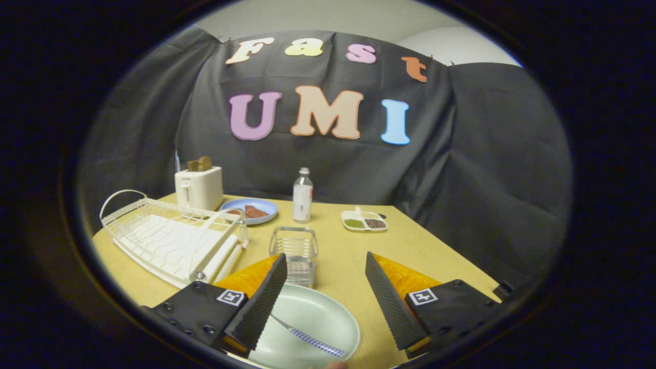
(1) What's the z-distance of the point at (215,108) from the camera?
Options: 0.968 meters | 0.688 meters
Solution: 0.688 meters
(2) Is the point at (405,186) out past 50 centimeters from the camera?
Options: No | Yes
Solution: Yes
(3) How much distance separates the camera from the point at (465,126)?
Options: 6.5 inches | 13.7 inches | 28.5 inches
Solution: 28.5 inches
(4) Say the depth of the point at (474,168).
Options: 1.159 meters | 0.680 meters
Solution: 0.680 meters
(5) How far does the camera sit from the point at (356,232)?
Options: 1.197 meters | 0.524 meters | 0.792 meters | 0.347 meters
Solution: 0.524 meters
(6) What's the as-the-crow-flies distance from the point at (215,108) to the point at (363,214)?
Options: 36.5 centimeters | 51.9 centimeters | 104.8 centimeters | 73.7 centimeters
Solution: 104.8 centimeters
